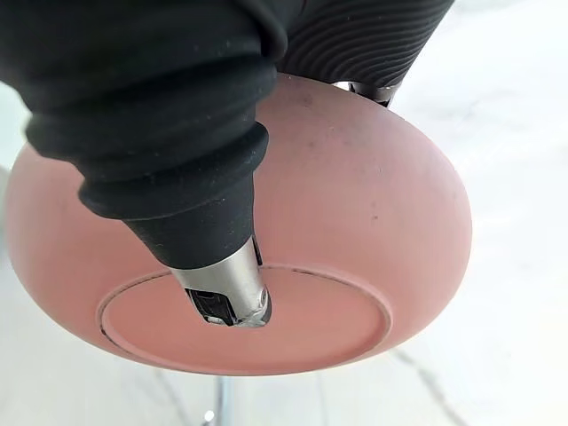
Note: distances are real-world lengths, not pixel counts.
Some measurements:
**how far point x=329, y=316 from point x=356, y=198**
Around 7.9 cm.

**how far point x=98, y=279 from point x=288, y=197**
Around 8.2 cm.

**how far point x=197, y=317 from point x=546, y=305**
Around 44.3 cm.

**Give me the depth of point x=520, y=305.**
The depth is 35.2 cm.

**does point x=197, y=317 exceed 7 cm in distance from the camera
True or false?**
True.

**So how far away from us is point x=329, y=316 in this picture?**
14.5 cm, roughly.

